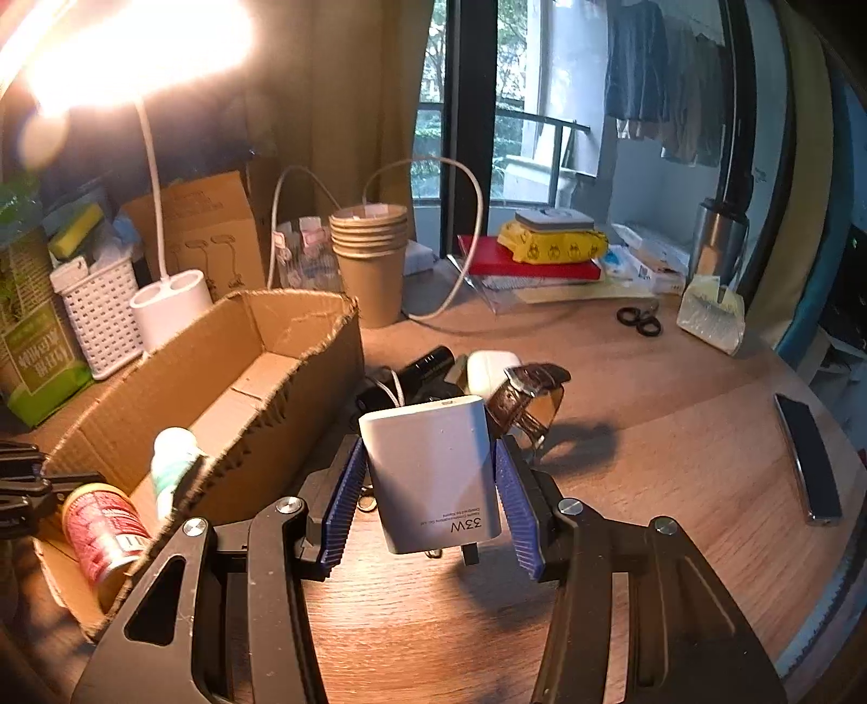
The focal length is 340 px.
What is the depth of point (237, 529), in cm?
6.9
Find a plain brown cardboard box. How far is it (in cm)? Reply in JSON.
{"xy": [227, 346], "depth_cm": 24.7}
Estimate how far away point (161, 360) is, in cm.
18.6
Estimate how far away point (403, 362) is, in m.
0.290
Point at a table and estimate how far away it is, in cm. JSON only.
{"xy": [650, 487], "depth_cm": 17.7}
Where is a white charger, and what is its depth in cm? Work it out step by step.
Position in the image: (433, 468)
Opposite edges: (375, 486), (492, 465)
Size in the image = sqrt((492 - 375)^2 + (486 - 465)^2) = 119 px
Physical size: about 4.2 cm
Depth = focal length * physical size / size in the image = 340 * 4.2 / 119 = 12.0 cm
